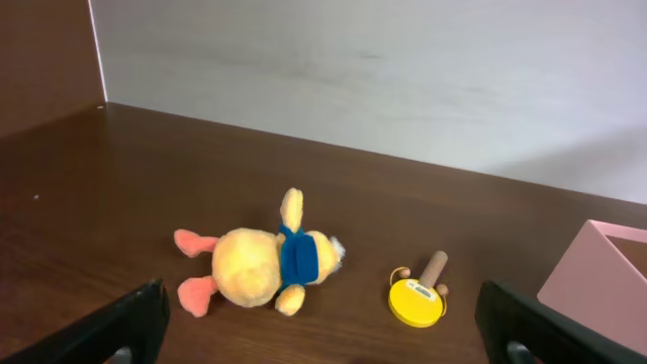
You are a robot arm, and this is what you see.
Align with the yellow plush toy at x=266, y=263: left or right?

Left

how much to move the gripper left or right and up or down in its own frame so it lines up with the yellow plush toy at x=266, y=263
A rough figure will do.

5 centimeters left / 11 centimeters down

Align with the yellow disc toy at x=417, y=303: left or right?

Right

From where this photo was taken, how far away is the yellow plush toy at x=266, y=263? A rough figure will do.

Roughly 27 centimeters

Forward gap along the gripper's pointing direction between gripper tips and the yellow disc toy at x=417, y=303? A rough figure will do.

Roughly 16 centimeters

